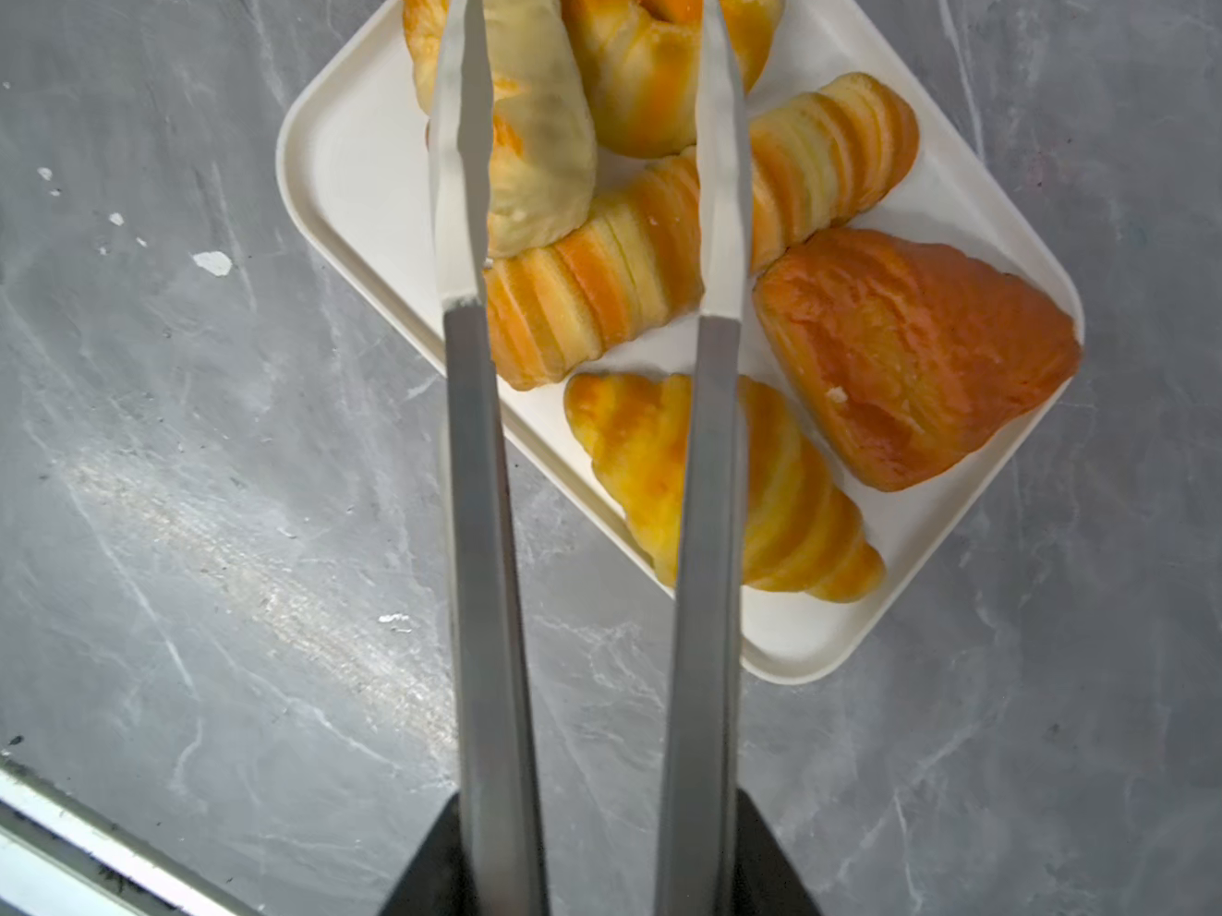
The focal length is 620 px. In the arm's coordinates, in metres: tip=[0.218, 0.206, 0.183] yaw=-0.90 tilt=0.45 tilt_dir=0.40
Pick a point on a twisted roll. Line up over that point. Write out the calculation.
Twisted roll: pixel (542, 122)
Spot straight below the gripper: (537, 576)
Gap right in the image ≈ -0.001 m
Gap up in the image ≈ 0.141 m
Image right, in the arm's axes = (cos(yaw), sin(yaw)) = (cos(-0.90), sin(-0.90)) = (0.622, -0.783)
Image up, in the arm's axes = (-sin(yaw), cos(yaw)) = (0.783, 0.622)
Move = gap right × image right + gap up × image up = -0.001 × (0.622, -0.783) + 0.141 × (0.783, 0.622) = (0.110, 0.088) m
New position = tip + move = (0.218, 0.206) + (0.110, 0.088) = (0.328, 0.294) m
Distance to move = √(0.110² + 0.088²) = 0.141 m
Lined up before the move (within 0.02 m)? 0.141 ≥ 0.02, so no
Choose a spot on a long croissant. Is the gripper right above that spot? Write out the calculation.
Long croissant: pixel (607, 283)
Spot straight below the gripper: (537, 576)
Gap right in the image ≈ 0.025 m
Gap up in the image ≈ 0.109 m
Image right, in the arm's axes = (cos(yaw), sin(yaw)) = (cos(-0.90), sin(-0.90)) = (0.622, -0.783)
Image up, in the arm's axes = (-sin(yaw), cos(yaw)) = (0.783, 0.622)
Move = gap right × image right + gap up × image up = 0.025 × (0.622, -0.783) + 0.109 × (0.783, 0.622) = (0.101, 0.048) m
New position = tip + move = (0.218, 0.206) + (0.101, 0.048) = (0.319, 0.254) m
Distance to move = √(0.101² + 0.048²) = 0.112 m
Lined up (within 0.02 m)? 0.112 ≥ 0.02, so no
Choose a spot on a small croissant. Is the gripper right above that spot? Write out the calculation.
Small croissant: pixel (801, 514)
Spot straight below the gripper: (537, 576)
Gap right in the image ≈ 0.096 m
Gap up in the image ≈ 0.029 m
Image right, in the arm's axes = (cos(yaw), sin(yaw)) = (cos(-0.90), sin(-0.90)) = (0.622, -0.783)
Image up, in the arm's axes = (-sin(yaw), cos(yaw)) = (0.783, 0.622)
Move = gap right × image right + gap up × image up = 0.096 × (0.622, -0.783) + 0.029 × (0.783, 0.622) = (0.082, -0.057) m
New position = tip + move = (0.218, 0.206) + (0.082, -0.057) = (0.300, 0.149) m
Distance to move = √(0.082² + (-0.057)²) = 0.100 m
Lined up (within 0.02 m)? 0.100 ≥ 0.02, so no
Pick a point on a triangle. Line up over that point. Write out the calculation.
Triangle: pixel (907, 353)
Spot straight below the gripper: (537, 576)
Gap right in the image ≈ 0.141 m
Gap up in the image ≈ 0.086 m
Image right, in the arm's axes = (cos(yaw), sin(yaw)) = (cos(-0.90), sin(-0.90)) = (0.622, -0.783)
Image up, in the arm's axes = (-sin(yaw), cos(yaw)) = (0.783, 0.622)
Move = gap right × image right + gap up × image up = 0.141 × (0.622, -0.783) + 0.086 × (0.783, 0.622) = (0.155, -0.057) m
New position = tip + move = (0.218, 0.206) + (0.155, -0.057) = (0.373, 0.149) m
Distance to move = √(0.155² + (-0.057)²) = 0.165 m
Lined up before the move (within 0.02 m)? 0.165 ≥ 0.02, so no
